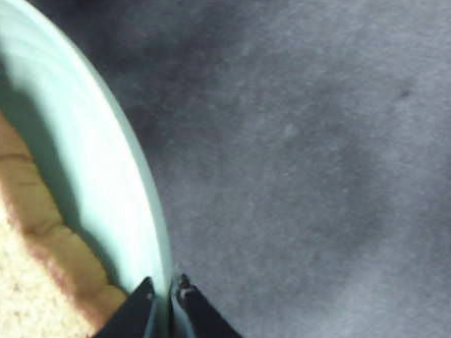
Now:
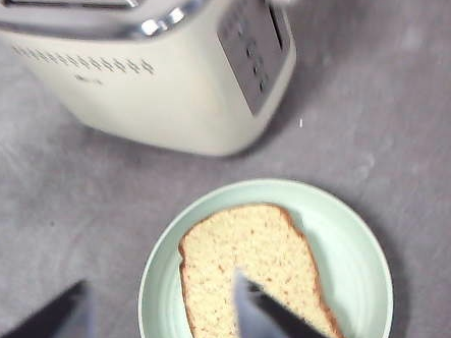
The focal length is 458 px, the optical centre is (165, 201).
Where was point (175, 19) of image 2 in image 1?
out of view
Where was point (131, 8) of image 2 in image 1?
out of view
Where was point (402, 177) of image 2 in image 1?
out of view
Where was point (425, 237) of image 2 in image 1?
out of view
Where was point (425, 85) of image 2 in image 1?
out of view
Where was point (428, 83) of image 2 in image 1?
out of view
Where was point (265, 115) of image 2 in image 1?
out of view
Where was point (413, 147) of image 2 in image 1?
out of view
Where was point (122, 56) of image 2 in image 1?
out of view
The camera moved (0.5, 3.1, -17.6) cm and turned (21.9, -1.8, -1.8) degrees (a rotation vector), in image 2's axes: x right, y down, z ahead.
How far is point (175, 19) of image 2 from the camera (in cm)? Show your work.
In image 1: out of view, so can't triangulate
Depth by eye ≈ 31.5 cm
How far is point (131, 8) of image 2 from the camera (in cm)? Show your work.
In image 1: out of view, so can't triangulate
Depth by eye ≈ 33.3 cm
